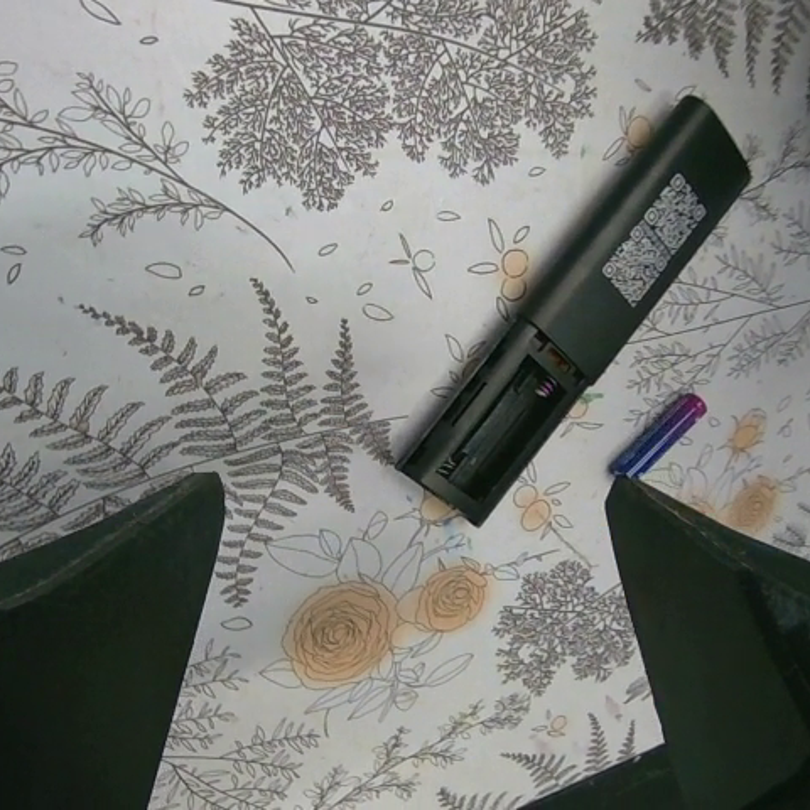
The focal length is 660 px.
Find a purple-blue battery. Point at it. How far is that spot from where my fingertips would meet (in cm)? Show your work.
Where the fingertips would meet: pixel (416, 491), depth ≈ 14.9 cm
Purple-blue battery: pixel (684, 412), depth ≈ 25.0 cm
Ahead = object depth − fingertip depth = 25.0 − 14.9 = 10.1 cm
Right of the fingertips ≈ 10.1 cm
Down from the fingertips ≈ -1.7 cm
Straight-line distance = √(ahead² + right² + down²) = √(10.1² + 10.1² + (-1.7)²) = 14.4 cm
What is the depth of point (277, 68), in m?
0.167
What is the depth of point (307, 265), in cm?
18.4
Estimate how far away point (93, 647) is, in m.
0.092
